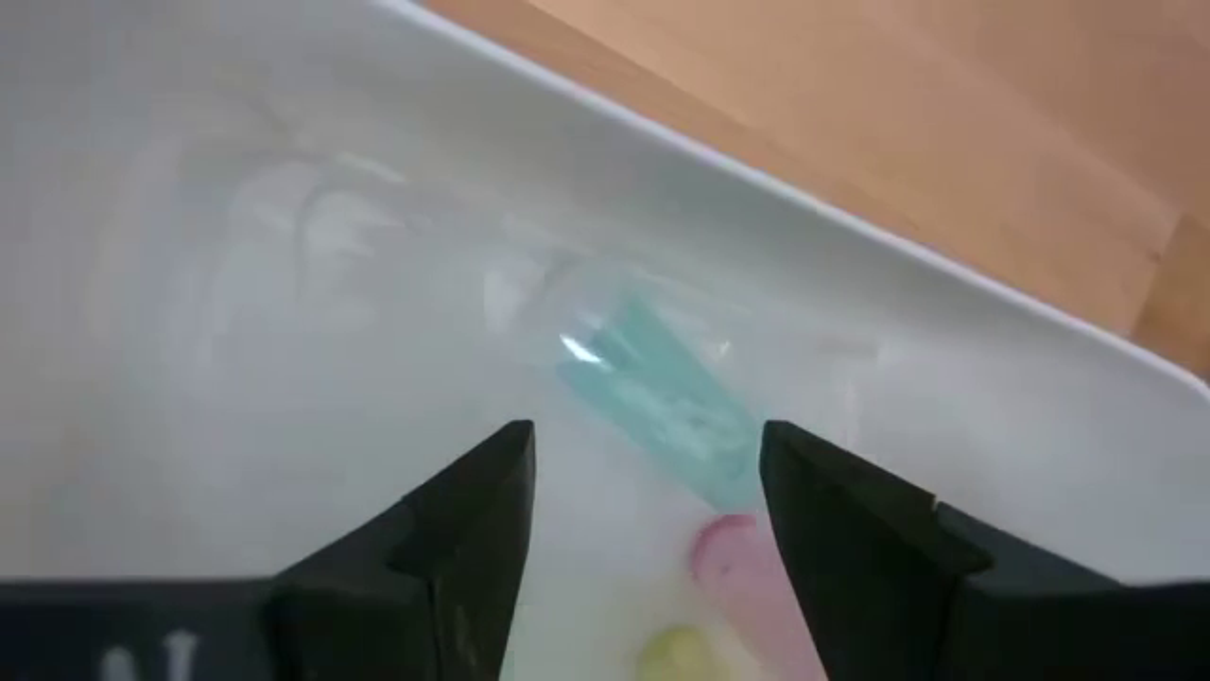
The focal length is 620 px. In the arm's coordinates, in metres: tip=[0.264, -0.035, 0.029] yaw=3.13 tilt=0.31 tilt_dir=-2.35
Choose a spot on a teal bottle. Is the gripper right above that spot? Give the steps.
Teal bottle: pixel (662, 401)
Where the gripper would land: (609, 390)
Offset right in the picture: about 0.014 m
Offset up in the picture: about -0.004 m
Picture right, in the arm's axes = (cos(yaw), sin(yaw)) = (cos(3.13), sin(3.13)) = (-1.000, 0.012)
Picture up, in the arm's axes = (-sin(yaw), cos(yaw)) = (-0.012, -1.000)
Move = offset right * picture right + offset up * picture up = 0.014 * (-1.000, 0.012) + (-0.004) * (-0.012, -1.000) = (-0.014, 0.004) m
Goal = tip + move = (0.264, -0.035) + (-0.014, 0.004) = (0.250, -0.031) m
Length of the move = sqrt((-0.014)^2 + 0.004^2) = 0.015 m
Lined up (within 0.02 m)? 0.015 < 0.02, so yes
